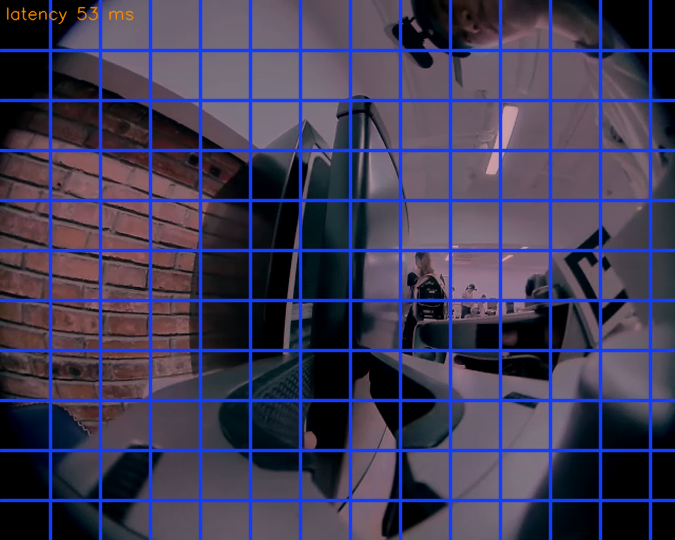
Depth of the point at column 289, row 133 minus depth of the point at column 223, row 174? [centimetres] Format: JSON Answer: {"answer_cm": -25.1}
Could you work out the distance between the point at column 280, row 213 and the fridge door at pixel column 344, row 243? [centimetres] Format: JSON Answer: {"answer_cm": 6.9}
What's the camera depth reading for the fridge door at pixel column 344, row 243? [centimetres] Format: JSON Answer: {"answer_cm": 9.5}
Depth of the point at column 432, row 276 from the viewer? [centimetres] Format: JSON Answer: {"answer_cm": 141.9}
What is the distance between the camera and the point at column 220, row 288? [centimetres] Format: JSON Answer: {"answer_cm": 16.2}
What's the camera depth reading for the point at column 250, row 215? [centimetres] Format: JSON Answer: {"answer_cm": 14.3}
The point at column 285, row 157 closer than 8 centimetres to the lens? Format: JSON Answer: {"answer": false}
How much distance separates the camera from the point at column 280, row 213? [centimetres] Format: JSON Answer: {"answer_cm": 12.6}
